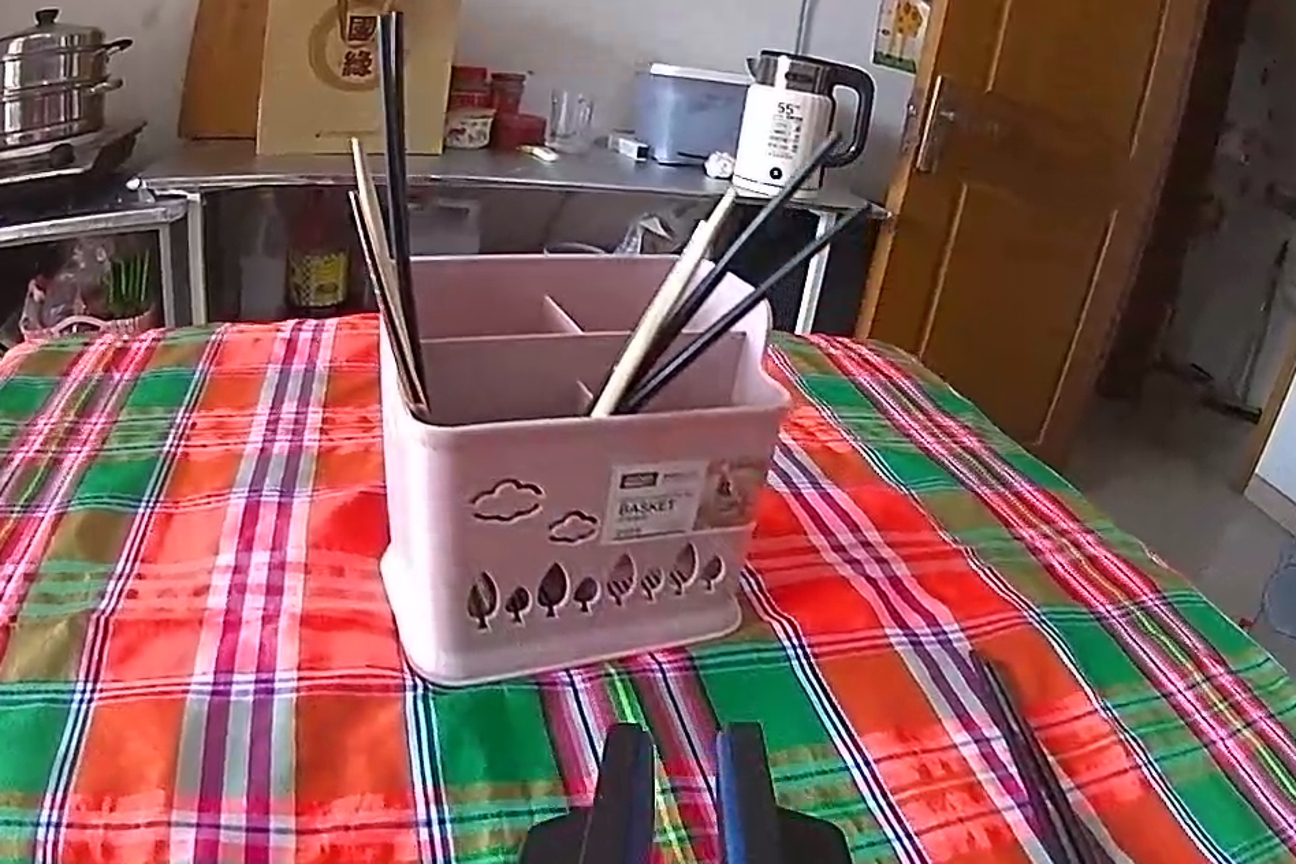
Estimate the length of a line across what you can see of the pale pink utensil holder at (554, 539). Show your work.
Actual span ≈ 17.2 cm
Opposite edges: (583, 257), (586, 663)
Span in pixels = √((586 - 583)² + (663 - 257)²) = 406 px
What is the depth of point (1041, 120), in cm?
140.1
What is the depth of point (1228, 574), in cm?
207.4
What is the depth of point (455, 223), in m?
1.426
